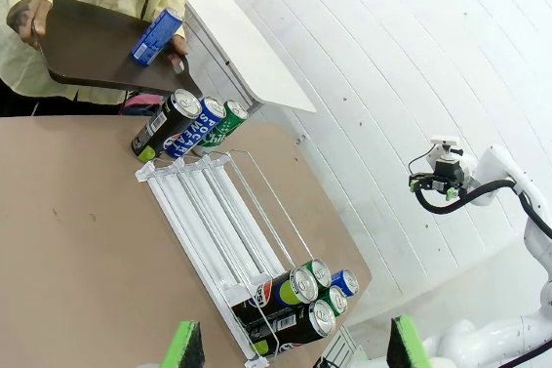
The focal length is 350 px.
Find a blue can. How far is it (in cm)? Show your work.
Position in the image: (215, 110)
Opposite edges: (168, 153), (220, 102)
Size in pixels = √((220 - 168)² + (153 - 102)²) = 73 px
Physical size ≈ 13.3 cm
Depth = focal length · physical size / size in pixels = 350 · 13.3 / 73 = 63.8 cm
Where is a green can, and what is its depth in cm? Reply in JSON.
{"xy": [236, 117], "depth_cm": 64.9}
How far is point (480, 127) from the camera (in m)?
1.51
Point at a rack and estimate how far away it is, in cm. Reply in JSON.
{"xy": [229, 251], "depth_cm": 63.3}
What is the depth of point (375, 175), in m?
1.90
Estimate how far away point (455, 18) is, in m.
1.46
